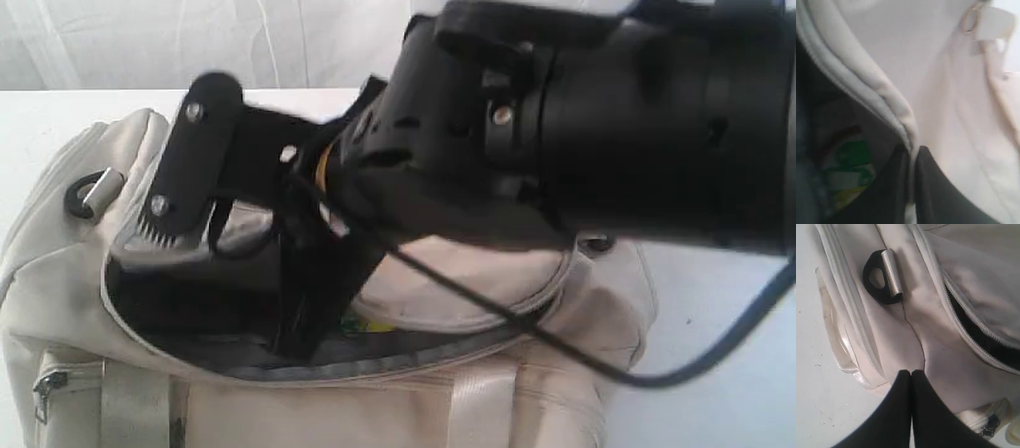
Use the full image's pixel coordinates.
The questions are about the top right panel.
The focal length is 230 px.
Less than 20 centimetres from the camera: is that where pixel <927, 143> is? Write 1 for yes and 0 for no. 0
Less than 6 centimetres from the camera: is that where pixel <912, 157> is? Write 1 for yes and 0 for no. 0
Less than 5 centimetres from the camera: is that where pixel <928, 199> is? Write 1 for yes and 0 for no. 0
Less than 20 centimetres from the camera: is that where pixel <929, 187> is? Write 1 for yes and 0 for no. 1
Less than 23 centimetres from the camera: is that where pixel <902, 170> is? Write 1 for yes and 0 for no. 1
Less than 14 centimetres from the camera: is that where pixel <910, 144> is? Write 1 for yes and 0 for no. 1
